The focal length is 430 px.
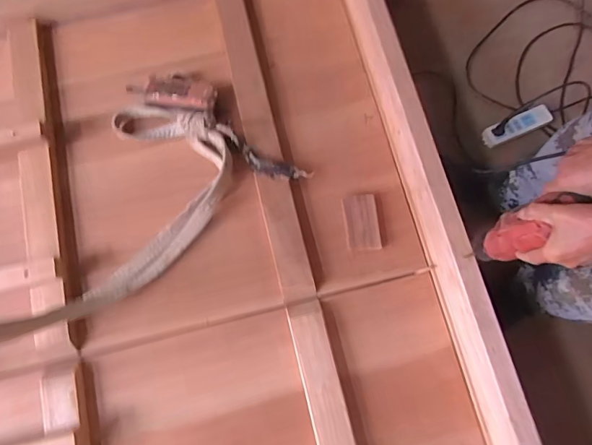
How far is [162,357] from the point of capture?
0.932m

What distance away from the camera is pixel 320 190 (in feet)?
3.247

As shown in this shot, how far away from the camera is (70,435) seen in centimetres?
83.7

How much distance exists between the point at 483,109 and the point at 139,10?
3.239 ft

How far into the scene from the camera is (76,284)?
0.984 metres

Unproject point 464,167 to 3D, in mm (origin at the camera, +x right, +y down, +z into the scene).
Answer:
(454, -147, 1151)

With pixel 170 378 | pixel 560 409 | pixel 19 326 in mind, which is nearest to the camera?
pixel 19 326

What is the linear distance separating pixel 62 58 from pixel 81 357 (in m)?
0.797

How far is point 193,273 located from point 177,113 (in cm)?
37.9

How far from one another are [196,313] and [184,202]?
273 mm

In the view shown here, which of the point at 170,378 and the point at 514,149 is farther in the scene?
the point at 514,149

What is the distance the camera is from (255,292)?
0.949 metres

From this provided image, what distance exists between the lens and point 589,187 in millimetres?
524

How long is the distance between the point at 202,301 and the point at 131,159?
15.52 inches

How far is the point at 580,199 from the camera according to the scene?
537 millimetres

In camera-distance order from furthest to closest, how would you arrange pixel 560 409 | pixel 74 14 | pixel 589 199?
pixel 74 14 > pixel 560 409 > pixel 589 199

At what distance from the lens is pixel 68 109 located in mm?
1060

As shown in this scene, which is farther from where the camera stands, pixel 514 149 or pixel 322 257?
pixel 514 149

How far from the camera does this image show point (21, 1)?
3.534 ft

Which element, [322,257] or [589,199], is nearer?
[589,199]

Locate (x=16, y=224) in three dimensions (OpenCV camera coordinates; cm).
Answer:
(-66.4, 0.4, 101.5)

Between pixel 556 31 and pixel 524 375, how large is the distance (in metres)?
0.996

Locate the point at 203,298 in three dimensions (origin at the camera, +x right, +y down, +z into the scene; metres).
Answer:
(-0.203, 0.168, 0.943)
